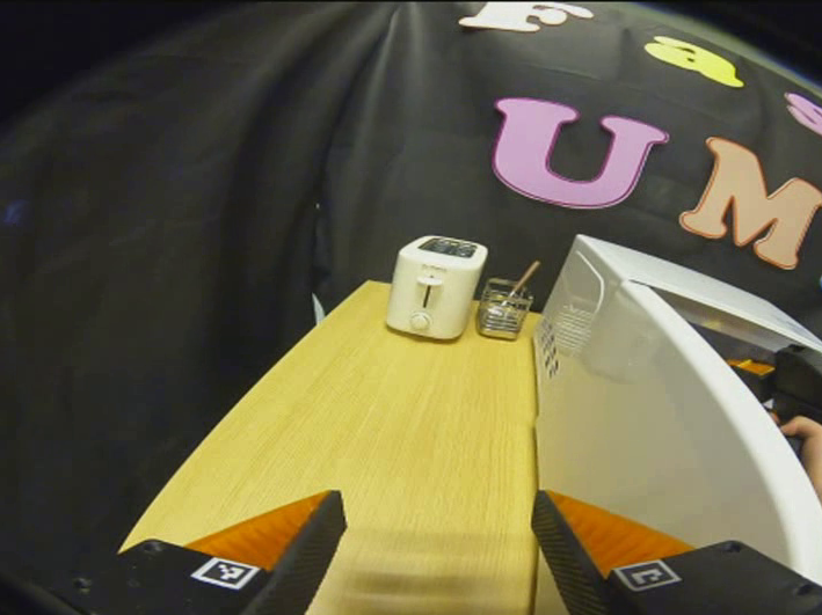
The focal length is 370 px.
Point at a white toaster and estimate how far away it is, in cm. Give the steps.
Position in the image: (439, 262)
Opposite edges: (393, 276), (473, 295)
Span in pixels = √((473 - 393)² + (295 - 276)²) = 82 px
Physical span ≈ 12.2 cm
Distance from the camera = focal length · physical span / span in pixels = 370 · 12.2 / 82 = 55.0 cm
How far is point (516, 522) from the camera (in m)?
0.31
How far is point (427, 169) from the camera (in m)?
0.62
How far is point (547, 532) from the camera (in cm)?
12.4
